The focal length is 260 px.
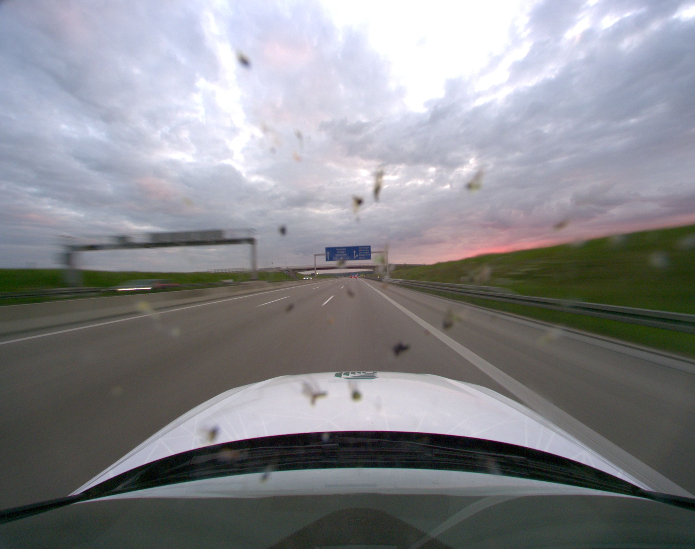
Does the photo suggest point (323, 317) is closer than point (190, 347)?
No

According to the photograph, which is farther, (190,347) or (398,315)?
(398,315)

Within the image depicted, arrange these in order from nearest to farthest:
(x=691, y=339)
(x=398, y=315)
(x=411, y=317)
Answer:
(x=691, y=339) → (x=411, y=317) → (x=398, y=315)

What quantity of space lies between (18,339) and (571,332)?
565 inches

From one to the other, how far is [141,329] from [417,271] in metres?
39.8

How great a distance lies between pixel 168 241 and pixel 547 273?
3418cm

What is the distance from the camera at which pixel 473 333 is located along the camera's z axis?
6563 millimetres

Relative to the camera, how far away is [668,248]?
9.55 m

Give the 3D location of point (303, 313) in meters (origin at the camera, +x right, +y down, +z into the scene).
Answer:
(-2.01, 1.65, 10.80)

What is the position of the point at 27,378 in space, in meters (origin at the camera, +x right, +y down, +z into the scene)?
(-5.16, 1.65, 4.13)

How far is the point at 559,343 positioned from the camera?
5.58m

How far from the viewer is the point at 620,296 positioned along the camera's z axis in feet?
29.2

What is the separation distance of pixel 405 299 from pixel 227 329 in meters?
10.9

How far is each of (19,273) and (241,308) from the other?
32618 millimetres

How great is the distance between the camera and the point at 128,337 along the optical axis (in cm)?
697

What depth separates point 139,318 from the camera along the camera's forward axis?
401 inches

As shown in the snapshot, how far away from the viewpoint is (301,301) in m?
16.2

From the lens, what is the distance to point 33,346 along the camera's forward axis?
6200 millimetres

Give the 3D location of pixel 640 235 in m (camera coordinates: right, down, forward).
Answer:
(12.43, -1.61, 11.22)

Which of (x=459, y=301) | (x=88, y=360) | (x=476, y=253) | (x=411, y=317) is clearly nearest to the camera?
(x=88, y=360)

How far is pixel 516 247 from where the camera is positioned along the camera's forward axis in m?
23.3

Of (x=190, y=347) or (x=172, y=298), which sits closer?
(x=190, y=347)

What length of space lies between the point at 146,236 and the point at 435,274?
34.0m
